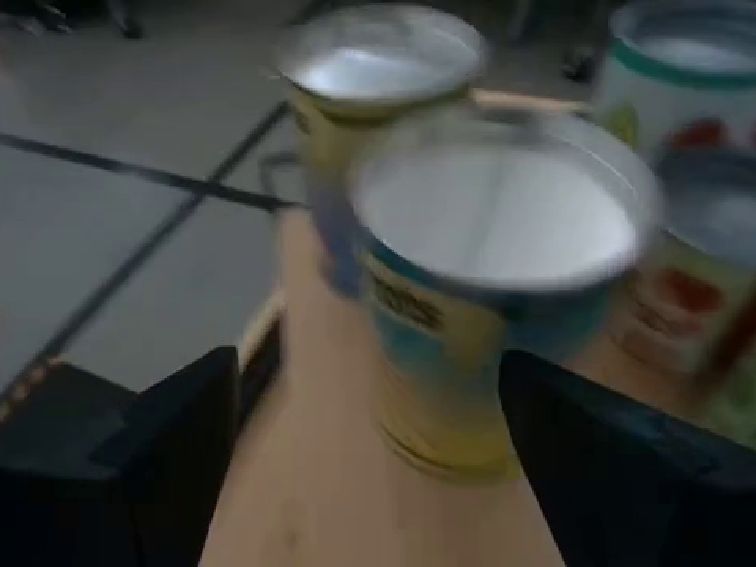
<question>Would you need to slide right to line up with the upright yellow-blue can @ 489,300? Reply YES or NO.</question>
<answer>YES</answer>
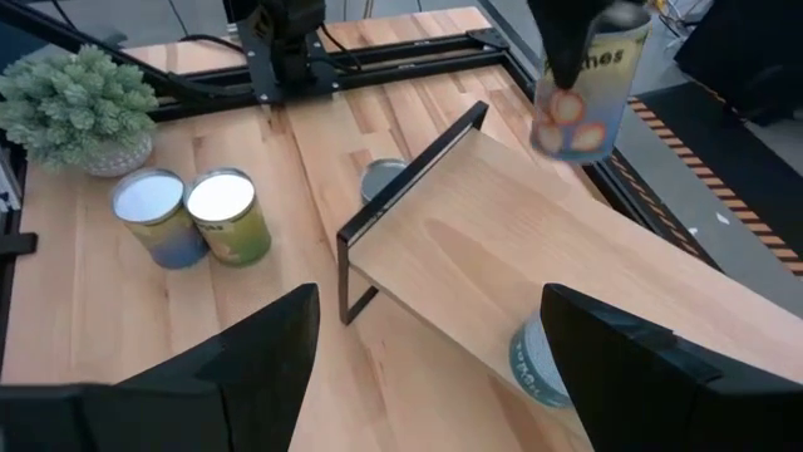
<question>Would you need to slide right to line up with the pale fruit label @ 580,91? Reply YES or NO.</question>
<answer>YES</answer>
